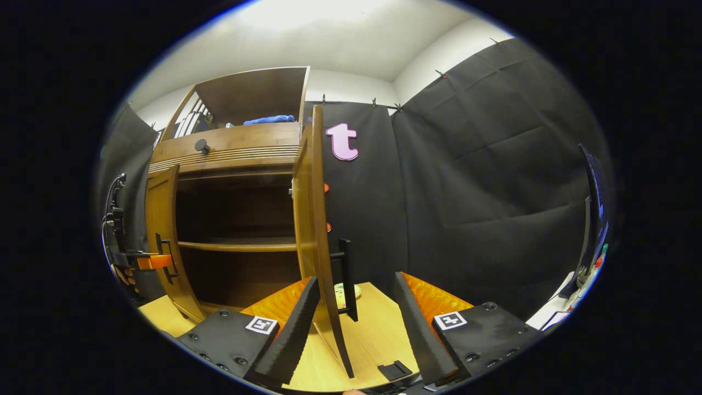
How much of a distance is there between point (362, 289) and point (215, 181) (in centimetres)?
96.5

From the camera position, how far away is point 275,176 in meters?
0.47

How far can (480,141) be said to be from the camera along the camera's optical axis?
0.65m

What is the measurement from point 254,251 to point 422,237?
0.94 meters

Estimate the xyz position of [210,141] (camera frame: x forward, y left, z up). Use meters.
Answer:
(0.367, 0.423, 0.205)

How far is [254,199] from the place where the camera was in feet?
2.48

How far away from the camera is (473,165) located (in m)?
0.71

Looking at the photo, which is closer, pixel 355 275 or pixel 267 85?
pixel 267 85

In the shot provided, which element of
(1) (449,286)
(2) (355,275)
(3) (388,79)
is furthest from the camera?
(3) (388,79)

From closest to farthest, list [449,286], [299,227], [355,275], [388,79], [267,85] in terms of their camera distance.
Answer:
[299,227] < [267,85] < [449,286] < [355,275] < [388,79]

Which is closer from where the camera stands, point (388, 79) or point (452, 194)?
point (452, 194)

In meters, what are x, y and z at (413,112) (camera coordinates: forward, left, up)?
(1.128, -0.474, 0.780)

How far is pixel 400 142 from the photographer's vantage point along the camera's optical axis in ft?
4.18

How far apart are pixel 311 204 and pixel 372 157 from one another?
3.577 feet

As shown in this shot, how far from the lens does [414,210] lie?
3.634 ft

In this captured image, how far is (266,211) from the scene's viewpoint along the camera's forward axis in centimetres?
76.5

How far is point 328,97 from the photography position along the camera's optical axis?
1.27 m

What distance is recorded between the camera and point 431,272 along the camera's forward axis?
906mm

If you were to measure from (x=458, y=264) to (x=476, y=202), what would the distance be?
37.5cm

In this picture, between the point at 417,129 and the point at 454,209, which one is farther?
the point at 417,129

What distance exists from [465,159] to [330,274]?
35.96 inches

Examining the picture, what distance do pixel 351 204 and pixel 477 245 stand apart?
2.580 ft

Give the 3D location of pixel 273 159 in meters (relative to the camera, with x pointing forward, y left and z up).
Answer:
(0.416, 0.207, 0.126)
